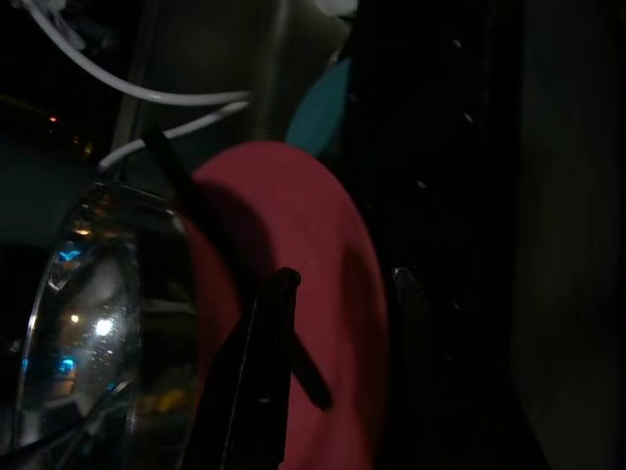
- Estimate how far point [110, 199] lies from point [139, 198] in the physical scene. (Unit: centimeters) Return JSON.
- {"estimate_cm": 1.8}
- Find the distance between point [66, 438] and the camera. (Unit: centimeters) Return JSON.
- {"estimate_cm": 18.2}
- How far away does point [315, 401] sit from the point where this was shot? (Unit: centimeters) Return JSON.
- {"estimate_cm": 15.9}
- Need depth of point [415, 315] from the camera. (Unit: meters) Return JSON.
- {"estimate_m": 0.085}
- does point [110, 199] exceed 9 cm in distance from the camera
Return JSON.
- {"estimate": true}
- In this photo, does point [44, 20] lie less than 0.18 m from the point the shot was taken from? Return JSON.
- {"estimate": false}
